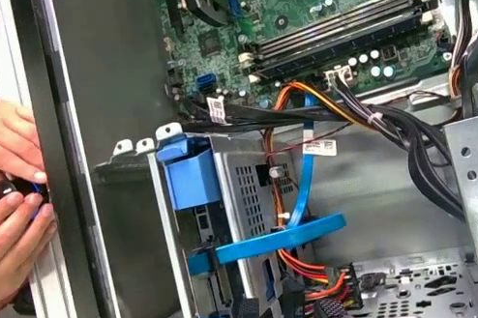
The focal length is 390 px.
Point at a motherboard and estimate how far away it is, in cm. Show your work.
Position in the image: (264, 10)
Opposite edges: (162, 20), (441, 20)
Apparent span = 441 - 162 = 279 px
True span ≈ 25.6 cm
Depth = focal length * true span / apparent span = 390 * 25.6 / 279 = 35.8 cm
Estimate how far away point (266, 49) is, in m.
0.334
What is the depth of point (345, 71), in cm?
29.5
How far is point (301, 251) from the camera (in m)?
0.308
